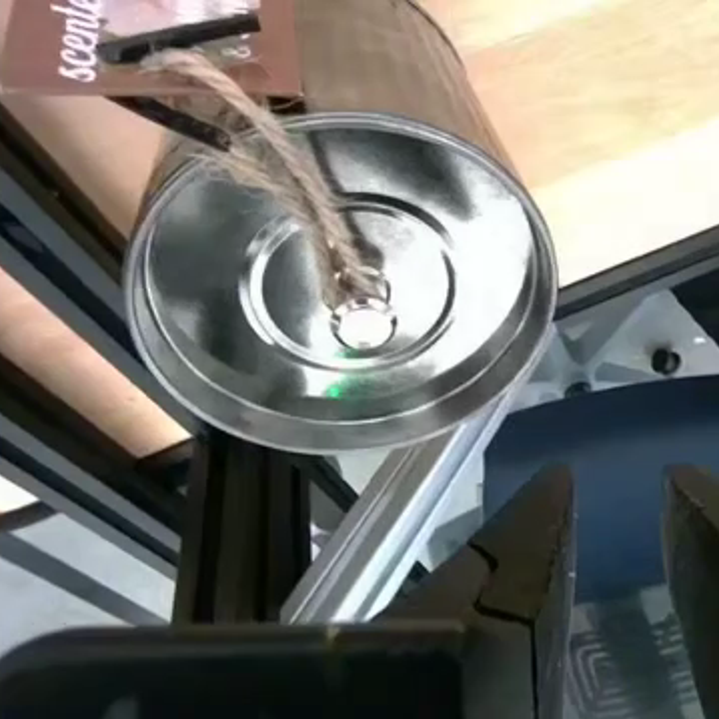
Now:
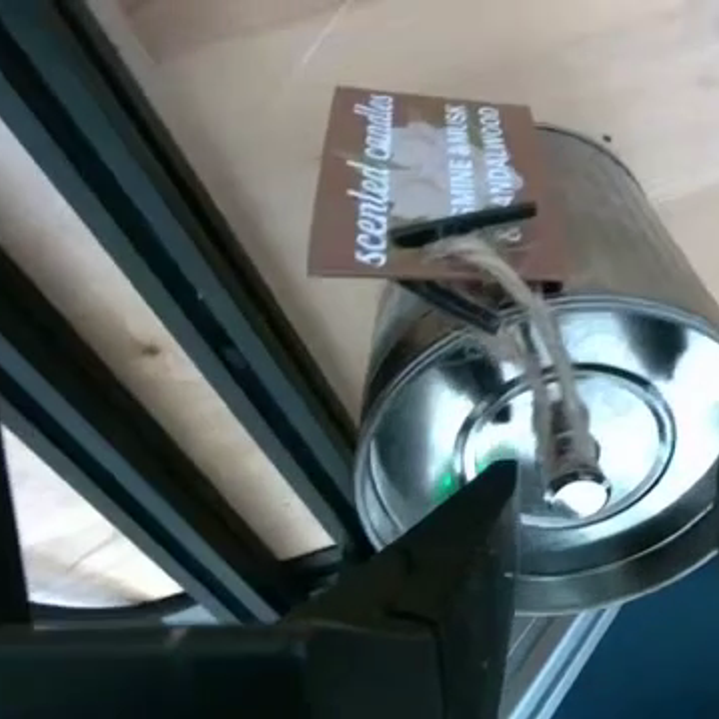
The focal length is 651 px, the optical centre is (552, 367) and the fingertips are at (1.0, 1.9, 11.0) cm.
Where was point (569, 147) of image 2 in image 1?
out of view
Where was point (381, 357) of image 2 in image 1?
[144, 200]
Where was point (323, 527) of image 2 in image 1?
[173, 418]
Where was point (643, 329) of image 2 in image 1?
[406, 154]
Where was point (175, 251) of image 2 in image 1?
out of view
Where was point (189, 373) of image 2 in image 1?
out of view
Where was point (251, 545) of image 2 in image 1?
[102, 447]
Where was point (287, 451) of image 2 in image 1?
[115, 341]
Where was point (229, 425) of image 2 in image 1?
[44, 319]
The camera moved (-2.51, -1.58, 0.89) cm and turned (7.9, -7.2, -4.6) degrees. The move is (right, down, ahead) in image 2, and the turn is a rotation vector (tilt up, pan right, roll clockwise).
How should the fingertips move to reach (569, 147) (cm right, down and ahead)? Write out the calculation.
Match in image 1: out of view, so can't triangulate
Depth ≈ 16.3 cm
Right of the camera = (x − centre x) × depth ÷ focal length = (569 − 552) × 16.3 ÷ 651 = 0.4 cm
Down from the camera = (y − centre y) × depth ÷ focal length = (147 − 367) × 16.3 ÷ 651 = -5.5 cm
Offset = (right, down, depth) − fingertips = (0.4, -5.5, 16.3) − (1.0, 1.9, 11.0) = (-0.6, -7.4, 5.3) cm
Between the fingers? no
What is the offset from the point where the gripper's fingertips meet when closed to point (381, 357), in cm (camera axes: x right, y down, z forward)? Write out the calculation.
Match in image 1: (144, 200)
Lens distortion: small
With the camera's turn undone = (144, 200) rotated by (-7.9, 7.2, 4.6) degrees = (269, 275)
Parallax in x = 269 − 381 = -112 px
Pixels from centre = 269 − 552 = -283 px
Depth = (focal length × move right − pixels from centre × move ahead) ÷ parallax = (651 × (-2.51) − (-283) × 0.89) ÷ (-112) = (-1634.01 − (-251.87)) ÷ (-112) = -1382.14 ÷ (-112) = 12.3 cm
Right of the camera = (x − centre x) × depth ÷ focal length = (381 − 552) × 12.3 ÷ 651 = -3.2 cm
Down from the camera = (y − centre y) × depth ÷ focal length = (357 − 367) × 12.3 ÷ 651 = -0.2 cm
Offset = (right, down, depth) − fingertips = (-3.2, -0.2, 12.3) − (1.0, 1.9, 11.0) = (-4.2, -2.1, 1.3) cm
Between the fingers? no
